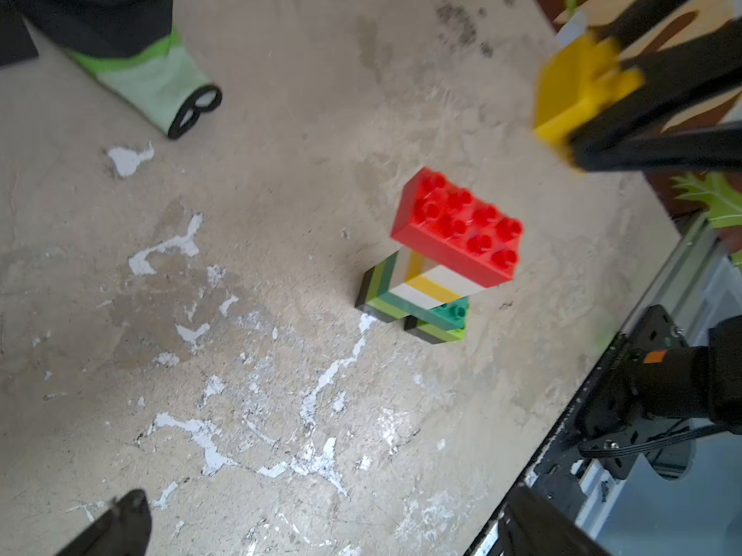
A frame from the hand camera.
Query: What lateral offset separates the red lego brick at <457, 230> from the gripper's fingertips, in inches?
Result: 2.3 in to the right.
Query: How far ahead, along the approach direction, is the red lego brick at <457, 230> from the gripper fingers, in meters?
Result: 0.109 m.
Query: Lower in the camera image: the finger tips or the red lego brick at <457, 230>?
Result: The finger tips.
